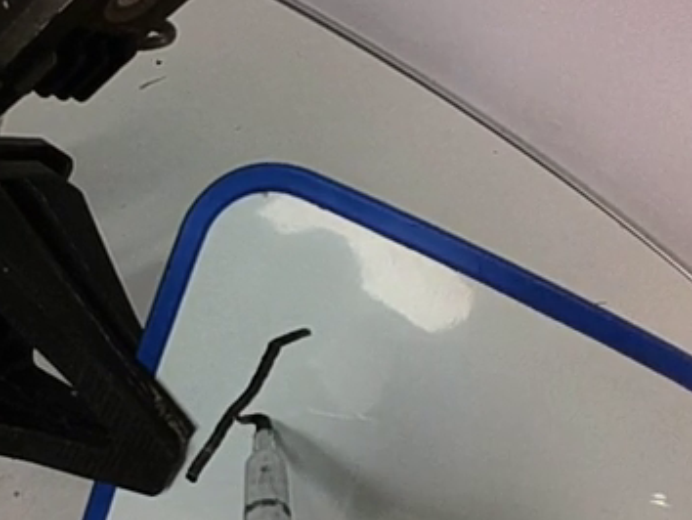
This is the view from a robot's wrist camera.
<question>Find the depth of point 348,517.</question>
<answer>Around 0.139 metres.</answer>
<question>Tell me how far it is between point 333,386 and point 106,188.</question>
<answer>Around 0.304 metres.</answer>
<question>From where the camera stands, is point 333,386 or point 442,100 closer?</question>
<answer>Point 333,386.</answer>
